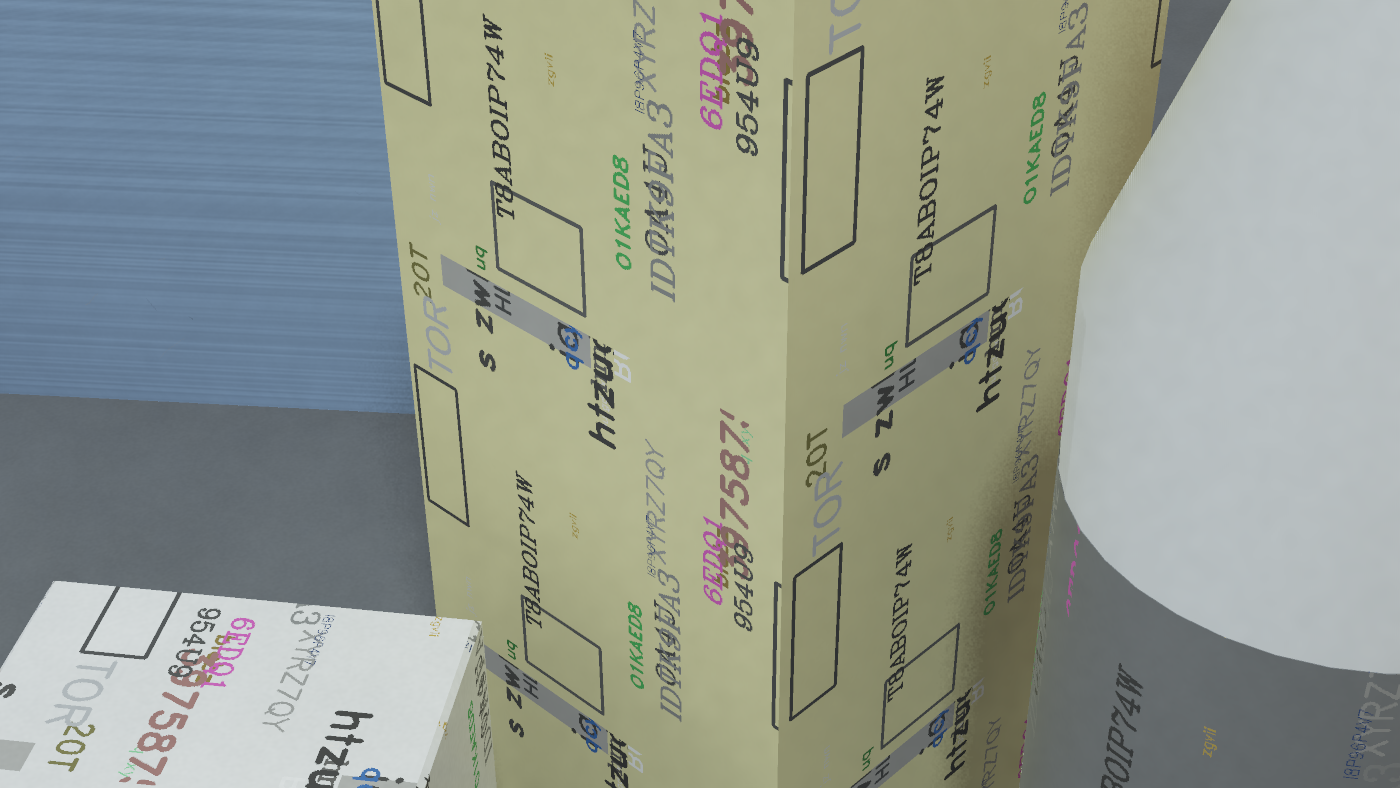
1. Depth reading at the spot at <337, 446>?
[1] 24 inches
[2] 12 inches
[3] 17 inches
[4] 8 inches
[3] 17 inches
2. Going by depth from the camera, is the spot at <552, 91> the nearer one relative to the spot at <1035, 486>?
[1] No
[2] Yes
[2] Yes
3. How much farther off is the spot at <2, 13> than the spot at <889, 534>?
[1] 2 inches
[2] 1 inch
[3] 5 inches
[3] 5 inches
4. Is the spot at <1123, 643> or the spot at <966, 532> the nearer one?
[1] the spot at <966, 532>
[2] the spot at <1123, 643>
[2] the spot at <1123, 643>
5. Can you estimate how far the spot at <552, 91> is from the spot at <1035, 486>?
[1] 4 inches
[2] 3 inches
[1] 4 inches
